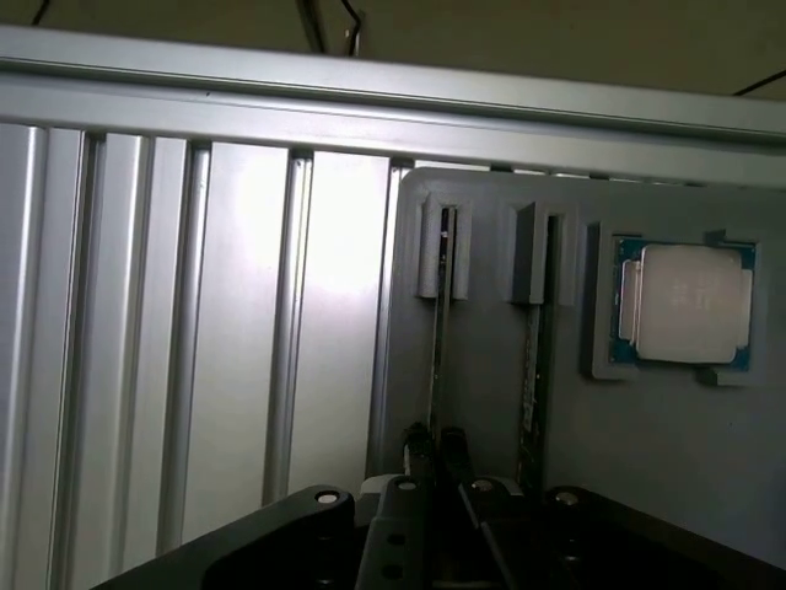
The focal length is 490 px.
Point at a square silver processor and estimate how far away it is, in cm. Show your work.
Pixel: (685, 294)
Edges: (621, 300), (749, 307)
Size in pixels = √((749 - 621)² + (307 - 300)²) = 128 px
Physical size ≈ 4.8 cm
Distance = focal length · physical size / size in pixels = 490 · 4.8 / 128 = 18.4 cm
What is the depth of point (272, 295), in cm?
18.7
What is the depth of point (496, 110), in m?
0.190
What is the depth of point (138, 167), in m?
0.185
